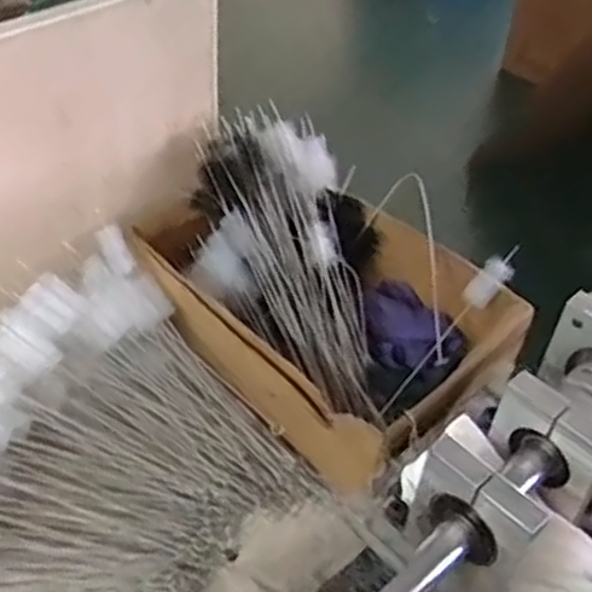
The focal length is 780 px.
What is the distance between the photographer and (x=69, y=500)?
51.9 cm

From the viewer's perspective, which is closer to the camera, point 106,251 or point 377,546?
point 377,546

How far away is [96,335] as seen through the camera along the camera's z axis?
1.889ft

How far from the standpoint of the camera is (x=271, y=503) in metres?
0.57

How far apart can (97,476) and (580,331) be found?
329 mm

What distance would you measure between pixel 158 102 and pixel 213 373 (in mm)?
220

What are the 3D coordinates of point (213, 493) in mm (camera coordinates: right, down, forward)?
(-59, 140, 558)

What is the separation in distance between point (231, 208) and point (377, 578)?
312 mm

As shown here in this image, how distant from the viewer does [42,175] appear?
0.58 m

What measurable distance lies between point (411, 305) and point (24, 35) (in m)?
0.37

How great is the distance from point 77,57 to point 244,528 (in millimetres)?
357

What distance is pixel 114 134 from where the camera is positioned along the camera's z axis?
1.977ft

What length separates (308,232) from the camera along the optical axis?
0.65 metres

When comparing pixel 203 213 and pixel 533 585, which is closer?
pixel 533 585

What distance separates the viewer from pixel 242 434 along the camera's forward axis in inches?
22.93

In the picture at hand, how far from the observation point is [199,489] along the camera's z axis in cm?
55.7

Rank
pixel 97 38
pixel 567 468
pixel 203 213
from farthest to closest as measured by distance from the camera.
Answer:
pixel 203 213 > pixel 97 38 > pixel 567 468

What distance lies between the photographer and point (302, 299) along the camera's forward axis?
62.8 centimetres

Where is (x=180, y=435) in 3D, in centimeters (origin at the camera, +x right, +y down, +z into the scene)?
(-8.5, 10.2, 57.0)

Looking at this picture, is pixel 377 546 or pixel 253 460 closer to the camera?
pixel 377 546

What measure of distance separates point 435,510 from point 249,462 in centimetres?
18.9

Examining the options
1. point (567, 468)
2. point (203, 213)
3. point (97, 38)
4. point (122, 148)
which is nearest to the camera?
point (567, 468)

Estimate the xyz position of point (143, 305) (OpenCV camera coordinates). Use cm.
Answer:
(-11.8, 0.7, 59.6)
